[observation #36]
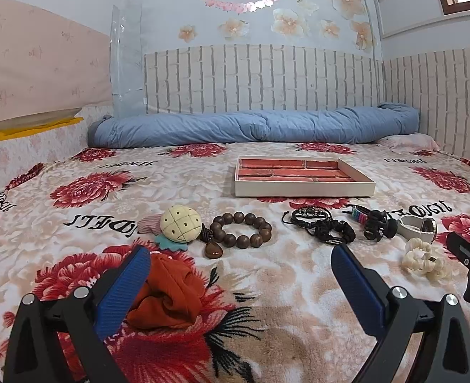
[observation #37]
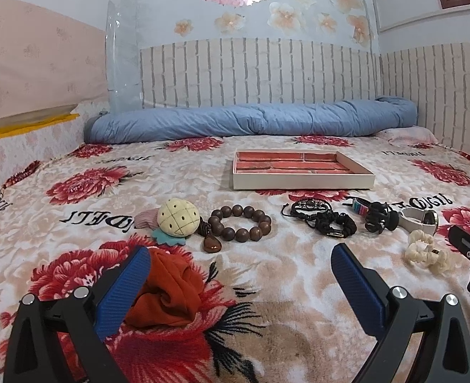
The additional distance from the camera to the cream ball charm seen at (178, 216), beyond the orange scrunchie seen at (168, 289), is 14 centimeters.
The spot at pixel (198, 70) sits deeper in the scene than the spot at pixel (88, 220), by 98 centimeters.
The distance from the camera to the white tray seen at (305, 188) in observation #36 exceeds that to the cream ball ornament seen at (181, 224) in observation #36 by 15 centimeters.
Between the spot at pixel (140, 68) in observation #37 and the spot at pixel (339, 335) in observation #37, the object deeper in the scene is the spot at pixel (140, 68) in observation #37.
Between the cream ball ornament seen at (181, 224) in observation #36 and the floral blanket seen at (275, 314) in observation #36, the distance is 18 centimeters.
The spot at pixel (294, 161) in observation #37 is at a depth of 64 centimeters.
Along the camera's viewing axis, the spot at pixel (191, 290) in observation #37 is 16 centimeters out.
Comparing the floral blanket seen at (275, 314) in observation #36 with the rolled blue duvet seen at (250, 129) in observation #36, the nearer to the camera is the floral blanket.
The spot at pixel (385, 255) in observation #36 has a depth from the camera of 23 centimeters.
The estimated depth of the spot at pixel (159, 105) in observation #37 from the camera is 140 centimeters.
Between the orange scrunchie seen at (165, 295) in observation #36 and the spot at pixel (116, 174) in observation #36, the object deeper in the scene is the spot at pixel (116, 174) in observation #36.
